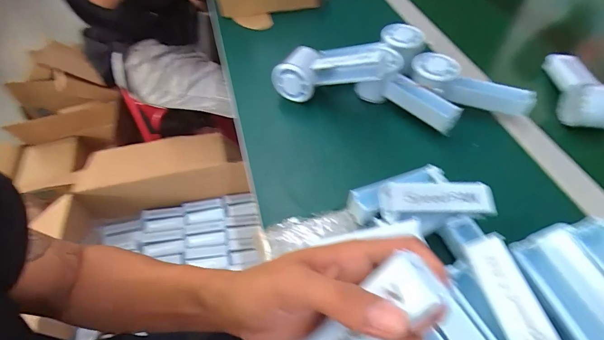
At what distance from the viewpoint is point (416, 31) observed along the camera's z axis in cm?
48.5

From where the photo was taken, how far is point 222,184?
83.2 centimetres

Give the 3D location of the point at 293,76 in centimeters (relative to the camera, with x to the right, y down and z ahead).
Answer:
(-1.2, -12.7, 44.1)

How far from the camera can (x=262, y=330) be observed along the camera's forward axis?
8.39 inches

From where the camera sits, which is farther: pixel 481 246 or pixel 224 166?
pixel 224 166

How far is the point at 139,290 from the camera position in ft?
0.962

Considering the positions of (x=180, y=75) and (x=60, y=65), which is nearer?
(x=180, y=75)

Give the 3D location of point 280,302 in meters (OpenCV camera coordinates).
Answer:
(-0.012, 0.076, 0.185)

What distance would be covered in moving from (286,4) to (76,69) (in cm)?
90.2

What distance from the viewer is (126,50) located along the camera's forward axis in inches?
29.84

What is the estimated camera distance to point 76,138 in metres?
1.231

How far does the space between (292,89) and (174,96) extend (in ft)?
1.655

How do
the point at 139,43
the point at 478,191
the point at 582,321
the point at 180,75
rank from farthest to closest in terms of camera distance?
the point at 180,75 → the point at 139,43 → the point at 478,191 → the point at 582,321

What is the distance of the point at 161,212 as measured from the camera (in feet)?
2.856

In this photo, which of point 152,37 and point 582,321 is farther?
point 152,37

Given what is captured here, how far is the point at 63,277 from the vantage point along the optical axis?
309 mm

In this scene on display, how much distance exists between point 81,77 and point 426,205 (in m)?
1.309

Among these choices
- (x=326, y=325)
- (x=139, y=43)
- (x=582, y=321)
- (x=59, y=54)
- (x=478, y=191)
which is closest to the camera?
(x=326, y=325)

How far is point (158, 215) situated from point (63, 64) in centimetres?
74.3

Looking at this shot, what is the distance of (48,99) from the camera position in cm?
121.9

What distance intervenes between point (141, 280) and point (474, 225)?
32.4 centimetres

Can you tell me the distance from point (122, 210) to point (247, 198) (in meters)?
0.331

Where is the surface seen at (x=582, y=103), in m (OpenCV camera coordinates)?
(0.360, -0.085, 0.414)
